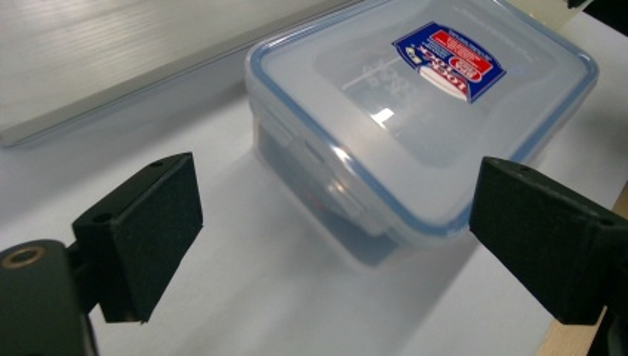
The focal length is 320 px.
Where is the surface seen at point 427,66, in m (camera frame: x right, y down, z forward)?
(0.058, -0.057, 0.163)

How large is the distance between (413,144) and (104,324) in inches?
6.03

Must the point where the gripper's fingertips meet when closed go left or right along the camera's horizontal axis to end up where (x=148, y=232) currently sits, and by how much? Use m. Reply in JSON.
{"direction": "left", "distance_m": 0.048}

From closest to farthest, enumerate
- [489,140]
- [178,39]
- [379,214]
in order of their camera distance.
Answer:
[379,214] < [489,140] < [178,39]

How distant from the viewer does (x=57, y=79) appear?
0.605 ft

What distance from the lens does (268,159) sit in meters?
0.200

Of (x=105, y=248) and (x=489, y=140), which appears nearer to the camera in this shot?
(x=105, y=248)

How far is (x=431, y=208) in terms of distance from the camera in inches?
4.79

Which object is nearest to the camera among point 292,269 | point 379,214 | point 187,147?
point 379,214

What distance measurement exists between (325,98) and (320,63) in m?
0.023

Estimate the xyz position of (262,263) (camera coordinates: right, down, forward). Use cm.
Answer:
(-2.6, 4.4, 16.6)

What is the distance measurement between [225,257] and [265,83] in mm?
88

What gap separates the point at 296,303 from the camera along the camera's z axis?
159 millimetres

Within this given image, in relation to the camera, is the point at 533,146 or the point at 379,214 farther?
the point at 533,146

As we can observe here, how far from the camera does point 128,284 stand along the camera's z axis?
2.66 inches

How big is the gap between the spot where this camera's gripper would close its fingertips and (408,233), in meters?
0.032

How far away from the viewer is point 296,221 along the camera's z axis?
0.596 feet

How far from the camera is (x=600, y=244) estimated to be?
0.207ft

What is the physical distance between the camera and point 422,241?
119mm

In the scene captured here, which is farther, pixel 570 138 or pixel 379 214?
pixel 570 138

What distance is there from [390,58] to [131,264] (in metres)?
0.144

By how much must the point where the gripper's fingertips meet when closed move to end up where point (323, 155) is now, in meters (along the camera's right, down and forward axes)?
(-0.006, -0.011, 0.019)

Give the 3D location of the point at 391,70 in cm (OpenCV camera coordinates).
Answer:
(3.8, -5.2, 15.6)

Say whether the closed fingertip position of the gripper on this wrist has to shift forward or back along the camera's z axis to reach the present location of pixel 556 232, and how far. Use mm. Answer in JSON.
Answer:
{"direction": "back", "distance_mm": 41}

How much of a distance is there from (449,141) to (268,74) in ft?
0.279

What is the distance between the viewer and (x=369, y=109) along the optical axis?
0.141 meters

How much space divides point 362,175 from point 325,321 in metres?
0.080
